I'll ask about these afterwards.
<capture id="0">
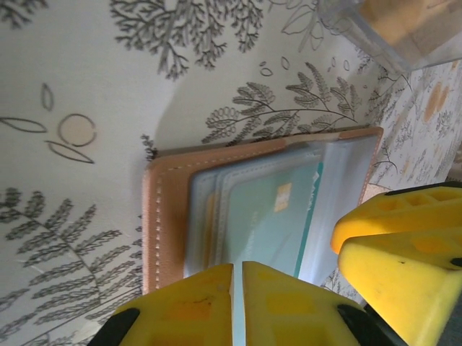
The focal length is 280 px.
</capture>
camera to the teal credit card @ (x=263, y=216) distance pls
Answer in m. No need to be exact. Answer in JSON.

{"result_m": 0.11}

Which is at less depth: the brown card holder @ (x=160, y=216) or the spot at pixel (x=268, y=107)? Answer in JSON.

{"result": "brown card holder @ (x=160, y=216)"}

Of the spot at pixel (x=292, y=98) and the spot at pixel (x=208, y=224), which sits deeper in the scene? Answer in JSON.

{"result": "spot at pixel (x=292, y=98)"}

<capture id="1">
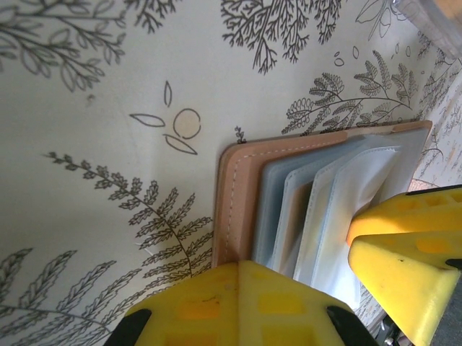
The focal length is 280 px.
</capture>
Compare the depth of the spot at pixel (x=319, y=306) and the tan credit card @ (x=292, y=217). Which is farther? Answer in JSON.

{"result": "tan credit card @ (x=292, y=217)"}

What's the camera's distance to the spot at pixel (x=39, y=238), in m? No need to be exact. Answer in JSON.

{"result_m": 0.05}

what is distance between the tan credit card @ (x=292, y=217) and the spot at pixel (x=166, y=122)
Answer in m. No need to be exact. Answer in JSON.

{"result_m": 0.05}

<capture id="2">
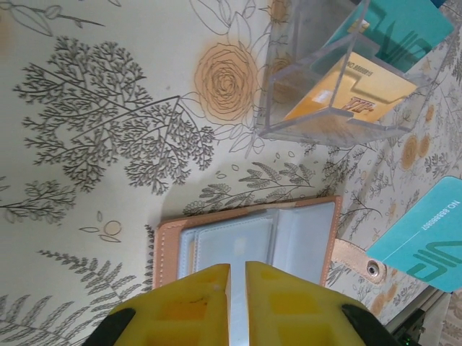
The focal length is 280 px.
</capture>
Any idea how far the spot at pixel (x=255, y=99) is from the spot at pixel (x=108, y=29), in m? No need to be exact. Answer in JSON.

{"result_m": 0.08}

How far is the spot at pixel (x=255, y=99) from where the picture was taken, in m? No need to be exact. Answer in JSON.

{"result_m": 0.16}

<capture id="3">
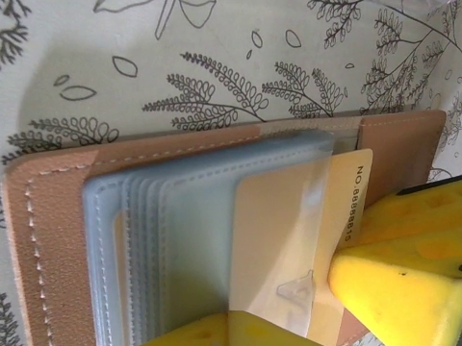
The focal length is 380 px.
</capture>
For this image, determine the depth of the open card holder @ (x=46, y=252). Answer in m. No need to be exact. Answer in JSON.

{"result_m": 0.07}

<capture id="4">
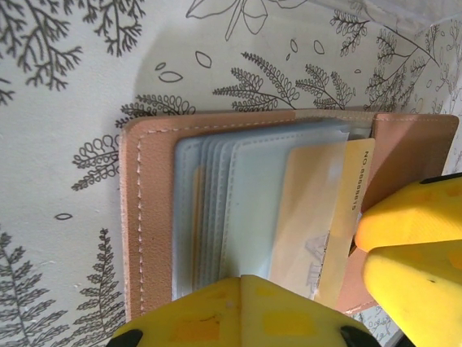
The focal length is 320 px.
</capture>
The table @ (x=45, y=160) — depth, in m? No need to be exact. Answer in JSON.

{"result_m": 0.06}

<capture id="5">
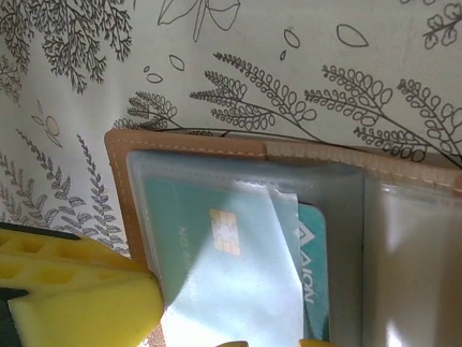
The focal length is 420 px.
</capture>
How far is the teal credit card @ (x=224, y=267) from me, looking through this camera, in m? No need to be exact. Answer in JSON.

{"result_m": 0.10}

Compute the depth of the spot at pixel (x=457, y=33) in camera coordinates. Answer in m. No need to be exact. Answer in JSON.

{"result_m": 0.07}

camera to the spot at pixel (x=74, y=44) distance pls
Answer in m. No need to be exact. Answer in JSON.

{"result_m": 0.14}

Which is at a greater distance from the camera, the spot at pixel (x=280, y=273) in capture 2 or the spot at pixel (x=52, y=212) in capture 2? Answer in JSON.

{"result": "spot at pixel (x=52, y=212) in capture 2"}

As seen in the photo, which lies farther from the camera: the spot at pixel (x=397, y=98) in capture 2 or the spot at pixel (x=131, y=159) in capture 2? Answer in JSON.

{"result": "spot at pixel (x=397, y=98) in capture 2"}

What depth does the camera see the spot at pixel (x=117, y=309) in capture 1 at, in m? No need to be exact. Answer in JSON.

{"result_m": 0.07}

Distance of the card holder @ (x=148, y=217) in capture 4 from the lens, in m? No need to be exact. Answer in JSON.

{"result_m": 0.08}

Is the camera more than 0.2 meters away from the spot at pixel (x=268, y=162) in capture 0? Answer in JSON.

{"result": false}

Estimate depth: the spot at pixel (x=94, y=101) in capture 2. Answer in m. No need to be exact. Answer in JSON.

{"result_m": 0.11}

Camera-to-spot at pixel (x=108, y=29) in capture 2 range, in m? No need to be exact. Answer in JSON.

{"result_m": 0.11}

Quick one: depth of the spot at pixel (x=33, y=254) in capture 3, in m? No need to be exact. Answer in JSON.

{"result_m": 0.06}

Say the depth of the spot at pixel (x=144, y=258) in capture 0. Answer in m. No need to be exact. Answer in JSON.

{"result_m": 0.08}

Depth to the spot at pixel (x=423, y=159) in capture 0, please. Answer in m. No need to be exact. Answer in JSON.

{"result_m": 0.33}

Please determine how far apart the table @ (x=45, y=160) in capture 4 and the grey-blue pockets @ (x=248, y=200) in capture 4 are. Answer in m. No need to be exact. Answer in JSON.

{"result_m": 0.05}

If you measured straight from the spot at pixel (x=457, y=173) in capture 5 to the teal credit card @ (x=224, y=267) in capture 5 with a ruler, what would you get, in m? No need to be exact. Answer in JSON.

{"result_m": 0.06}

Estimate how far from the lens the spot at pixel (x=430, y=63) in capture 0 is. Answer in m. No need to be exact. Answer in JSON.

{"result_m": 0.16}

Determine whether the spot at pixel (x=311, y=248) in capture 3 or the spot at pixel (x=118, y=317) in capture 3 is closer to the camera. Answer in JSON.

{"result": "spot at pixel (x=118, y=317) in capture 3"}

